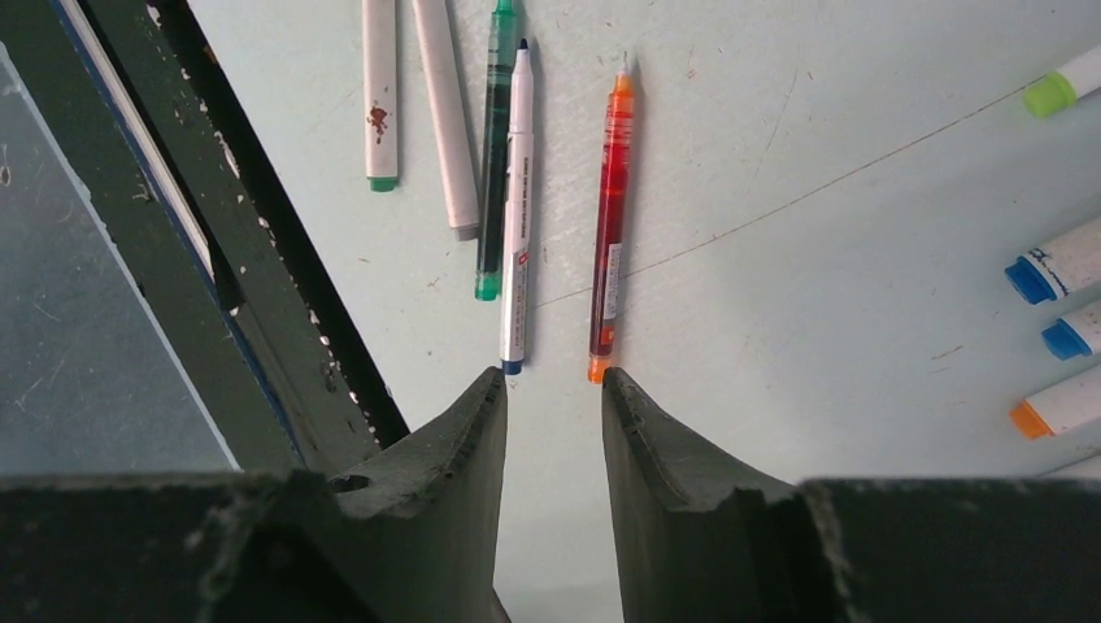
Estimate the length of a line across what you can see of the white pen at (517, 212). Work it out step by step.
Actual size ~ 13.1 cm
Endpoints: (510, 374), (525, 40)
Size in the image = sqrt((525 - 510)**2 + (374 - 40)**2) = 334 px
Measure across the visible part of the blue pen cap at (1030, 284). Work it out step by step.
Actual size ~ 1.3 cm
Endpoints: (1014, 264), (1043, 300)
Size in the image = sqrt((1043 - 1014)**2 + (300 - 264)**2) = 46 px
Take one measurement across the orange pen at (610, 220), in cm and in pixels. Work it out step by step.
Actual size ~ 12.3 cm
Endpoints: (597, 382), (625, 52)
Size in the image = sqrt((625 - 597)**2 + (382 - 52)**2) = 331 px
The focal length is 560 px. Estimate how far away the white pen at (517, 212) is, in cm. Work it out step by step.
Depth = focal length * actual size / size in the image = 560 * 13.1 / 334 = 22.0 cm
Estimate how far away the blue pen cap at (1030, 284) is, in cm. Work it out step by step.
Depth = focal length * actual size / size in the image = 560 * 1.3 / 46 = 15.8 cm
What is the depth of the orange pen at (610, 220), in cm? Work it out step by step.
Depth = focal length * actual size / size in the image = 560 * 12.3 / 331 = 20.8 cm
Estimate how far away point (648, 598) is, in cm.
8.6
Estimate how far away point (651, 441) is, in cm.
9.3
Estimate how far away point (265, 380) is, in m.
0.32
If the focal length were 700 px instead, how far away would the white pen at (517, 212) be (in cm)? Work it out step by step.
Depth = focal length * actual size / size in the image = 700 * 13.1 / 334 = 27.5 cm
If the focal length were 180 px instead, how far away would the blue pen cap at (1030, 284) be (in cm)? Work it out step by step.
Depth = focal length * actual size / size in the image = 180 * 1.3 / 46 = 5.1 cm
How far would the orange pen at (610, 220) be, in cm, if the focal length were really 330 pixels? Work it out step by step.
Depth = focal length * actual size / size in the image = 330 * 12.3 / 331 = 12.3 cm
